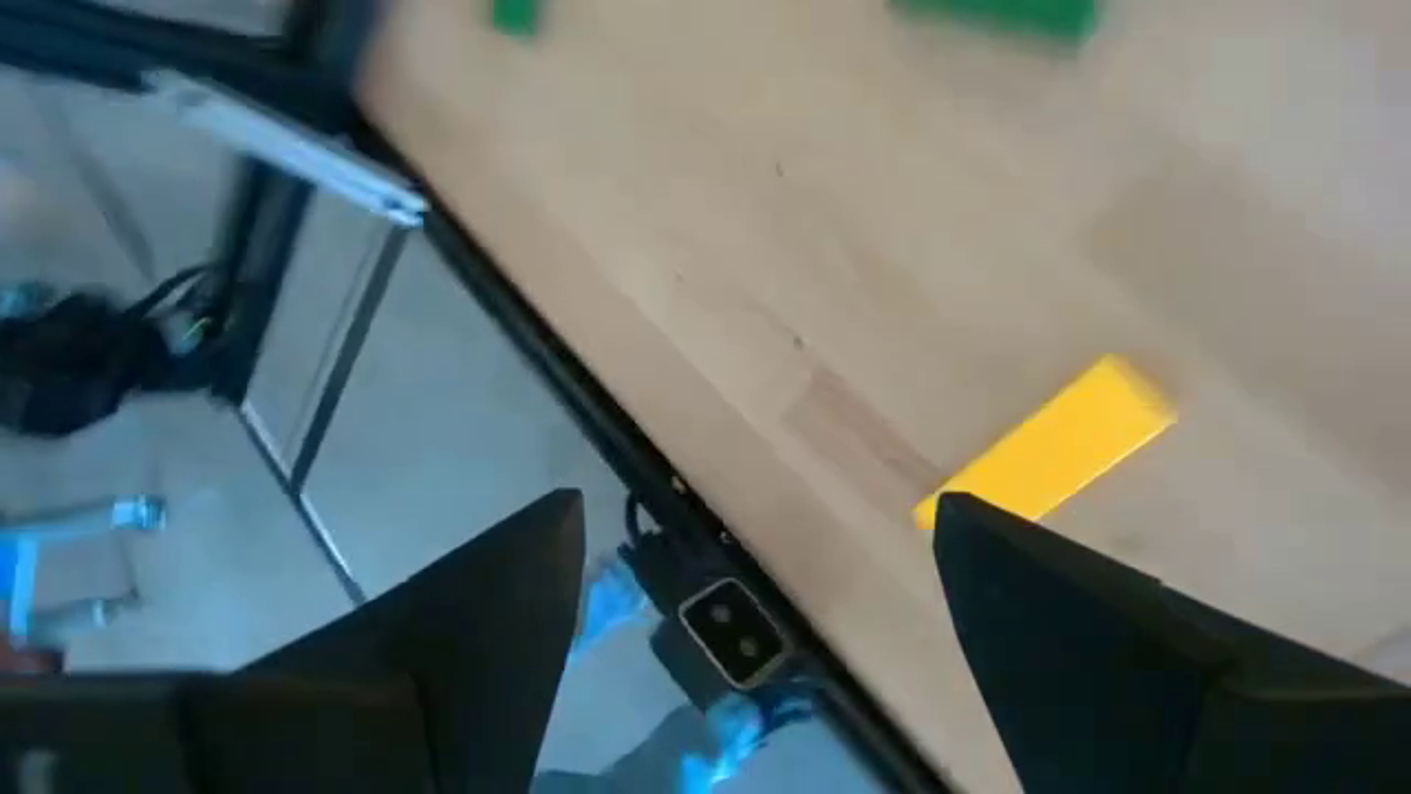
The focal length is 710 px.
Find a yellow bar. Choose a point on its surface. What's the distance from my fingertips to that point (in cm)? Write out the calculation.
Where the fingertips would meet: at (771, 511), depth ≈ 10.9 cm
Yellow bar: at (1048, 448), depth ≈ 24.6 cm
Ahead = object depth - fingertip depth = 24.6 - 10.9 = 13.7 cm
Right of the fingertips ≈ 11.0 cm
Down from the fingertips ≈ 0.2 cm
Straight-line distance = √(ahead² + right² + down²) = √(13.7² + 11.0² + 0.2²) = 17.6 cm
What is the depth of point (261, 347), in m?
0.56
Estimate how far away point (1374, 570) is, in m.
0.21
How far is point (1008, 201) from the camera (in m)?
0.26
